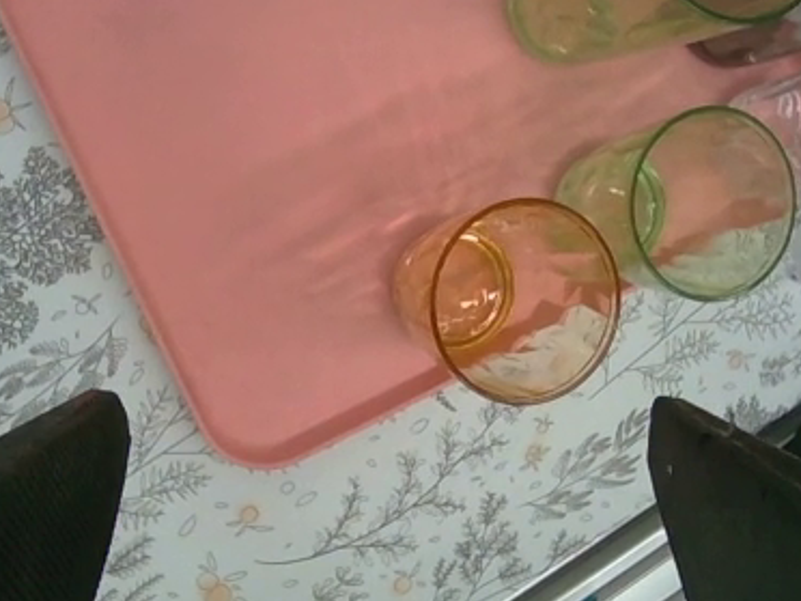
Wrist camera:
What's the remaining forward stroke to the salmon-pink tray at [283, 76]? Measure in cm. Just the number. 25.5
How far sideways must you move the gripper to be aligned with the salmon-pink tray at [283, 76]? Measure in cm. left: 4.9
